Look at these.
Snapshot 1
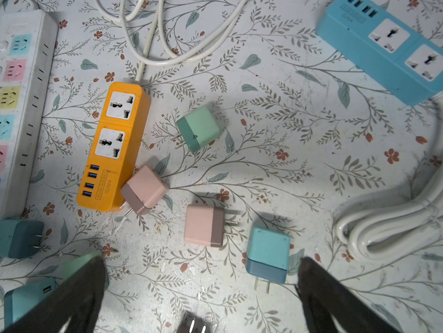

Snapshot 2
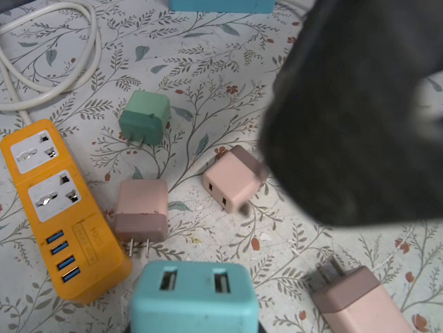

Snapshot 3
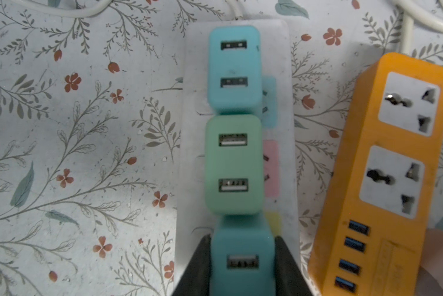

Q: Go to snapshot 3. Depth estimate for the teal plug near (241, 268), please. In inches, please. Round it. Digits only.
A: 3
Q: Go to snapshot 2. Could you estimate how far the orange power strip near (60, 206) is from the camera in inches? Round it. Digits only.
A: 7
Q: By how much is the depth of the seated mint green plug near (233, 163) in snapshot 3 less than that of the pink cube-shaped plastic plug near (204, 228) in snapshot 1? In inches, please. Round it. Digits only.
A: 5
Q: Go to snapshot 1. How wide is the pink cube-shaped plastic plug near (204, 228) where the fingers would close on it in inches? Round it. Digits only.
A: 2
